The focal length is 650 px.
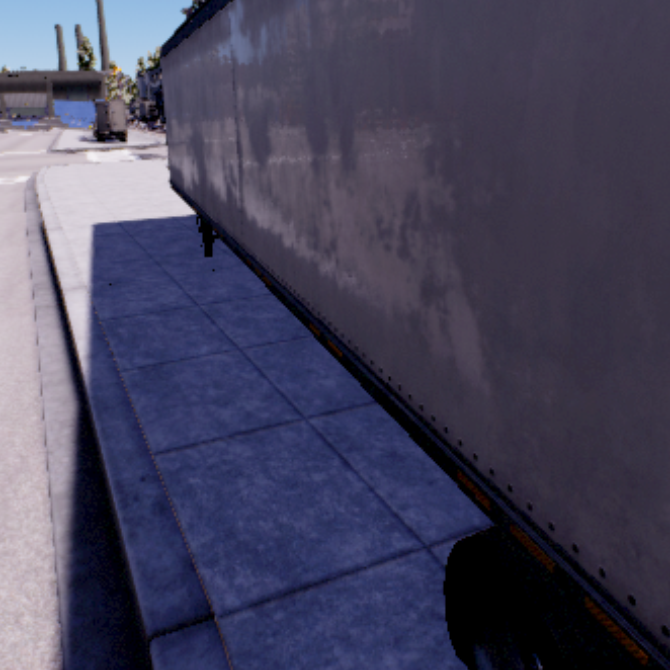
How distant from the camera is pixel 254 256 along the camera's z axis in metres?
6.40

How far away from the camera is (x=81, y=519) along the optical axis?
455 centimetres

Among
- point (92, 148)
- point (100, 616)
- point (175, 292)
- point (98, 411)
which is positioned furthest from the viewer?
point (92, 148)

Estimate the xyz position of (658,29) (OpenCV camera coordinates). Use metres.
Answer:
(0.80, -0.76, 1.56)

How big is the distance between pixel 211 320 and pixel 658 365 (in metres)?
6.49

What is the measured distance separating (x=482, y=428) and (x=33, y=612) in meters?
2.87

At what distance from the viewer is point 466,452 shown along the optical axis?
2.86 m

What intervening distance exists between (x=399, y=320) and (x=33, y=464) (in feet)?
11.9

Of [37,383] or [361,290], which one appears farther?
[37,383]

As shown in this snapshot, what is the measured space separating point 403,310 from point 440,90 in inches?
43.5

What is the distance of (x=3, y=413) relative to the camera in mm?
6201

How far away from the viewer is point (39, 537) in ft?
14.7

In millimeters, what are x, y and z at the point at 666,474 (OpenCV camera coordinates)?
(877, 356, 1830)

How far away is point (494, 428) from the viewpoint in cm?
261

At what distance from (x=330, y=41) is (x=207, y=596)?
3.14 metres

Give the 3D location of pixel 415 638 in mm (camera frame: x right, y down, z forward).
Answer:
(378, 1423, 3339)

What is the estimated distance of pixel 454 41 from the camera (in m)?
2.41

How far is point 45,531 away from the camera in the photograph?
14.9 ft

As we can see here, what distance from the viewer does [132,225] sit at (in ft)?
46.4

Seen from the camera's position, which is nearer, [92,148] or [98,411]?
[98,411]

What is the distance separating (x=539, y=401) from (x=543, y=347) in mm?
201

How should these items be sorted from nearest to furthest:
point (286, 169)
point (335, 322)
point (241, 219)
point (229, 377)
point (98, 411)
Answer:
point (335, 322), point (286, 169), point (98, 411), point (229, 377), point (241, 219)
